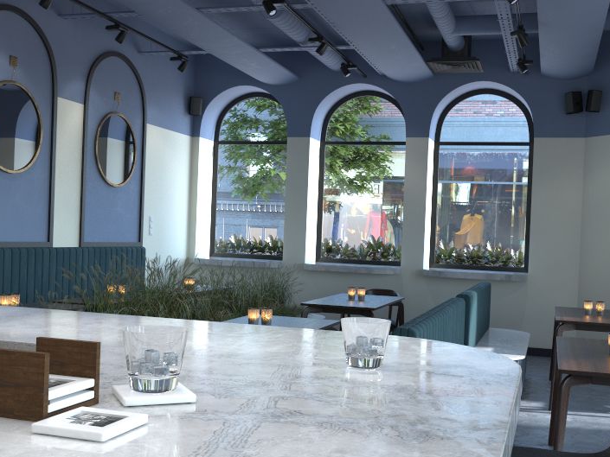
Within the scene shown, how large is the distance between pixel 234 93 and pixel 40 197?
3.97 m

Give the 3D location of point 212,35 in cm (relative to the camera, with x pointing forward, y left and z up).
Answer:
(802, 96, 199)

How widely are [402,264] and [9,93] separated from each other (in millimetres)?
5081

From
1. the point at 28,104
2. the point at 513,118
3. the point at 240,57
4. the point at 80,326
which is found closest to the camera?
the point at 80,326

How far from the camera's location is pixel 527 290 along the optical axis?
30.7 ft

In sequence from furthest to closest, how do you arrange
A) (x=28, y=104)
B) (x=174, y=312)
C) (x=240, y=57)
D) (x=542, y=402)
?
(x=240, y=57), (x=28, y=104), (x=542, y=402), (x=174, y=312)

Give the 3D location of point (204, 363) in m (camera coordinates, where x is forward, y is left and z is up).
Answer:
(1.65, 0.22, -0.29)

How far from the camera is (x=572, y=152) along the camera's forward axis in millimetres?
9234

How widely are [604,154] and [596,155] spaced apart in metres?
0.12

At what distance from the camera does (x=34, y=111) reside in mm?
7533

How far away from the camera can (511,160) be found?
9.93 meters

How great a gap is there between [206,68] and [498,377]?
31.7 feet

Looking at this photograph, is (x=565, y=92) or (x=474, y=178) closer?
(x=565, y=92)

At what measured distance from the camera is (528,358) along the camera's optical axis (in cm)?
912

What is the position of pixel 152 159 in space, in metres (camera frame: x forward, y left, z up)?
(9.76, 1.92, 0.87)

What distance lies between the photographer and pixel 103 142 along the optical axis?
868 cm

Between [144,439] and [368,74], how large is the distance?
934 centimetres

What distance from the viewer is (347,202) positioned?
10.6 metres

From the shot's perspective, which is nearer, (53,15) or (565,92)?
(53,15)

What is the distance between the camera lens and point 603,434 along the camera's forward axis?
555 cm

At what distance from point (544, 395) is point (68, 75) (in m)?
5.69

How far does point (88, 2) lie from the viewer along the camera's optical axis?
836 centimetres

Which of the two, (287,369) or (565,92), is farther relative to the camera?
(565,92)
